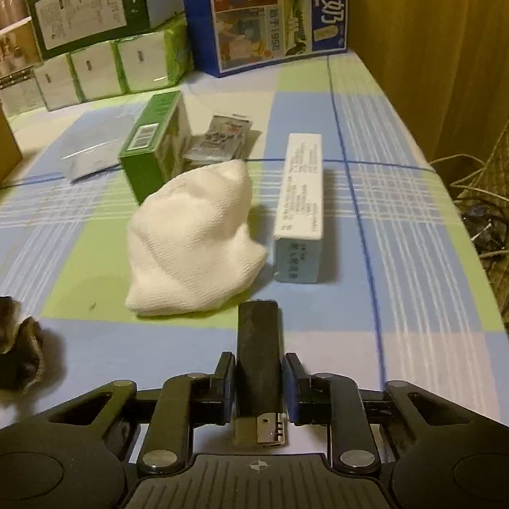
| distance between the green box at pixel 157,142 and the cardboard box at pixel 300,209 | 12.3 cm. |
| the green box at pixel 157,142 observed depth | 23.2 cm. |
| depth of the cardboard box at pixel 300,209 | 19.6 cm. |
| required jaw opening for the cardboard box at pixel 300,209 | 2.7 cm. |
